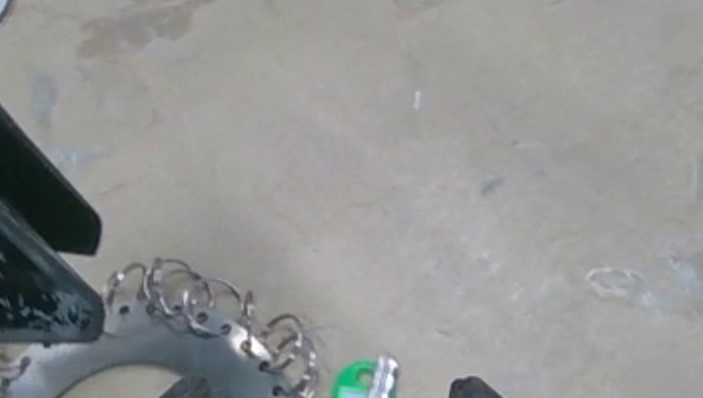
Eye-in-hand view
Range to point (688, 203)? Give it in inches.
13 inches from the camera.
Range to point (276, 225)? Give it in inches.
14 inches from the camera.
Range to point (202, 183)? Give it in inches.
15 inches from the camera.
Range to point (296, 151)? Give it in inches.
14 inches from the camera.
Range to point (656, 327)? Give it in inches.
12 inches from the camera.
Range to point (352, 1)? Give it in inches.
16 inches from the camera.
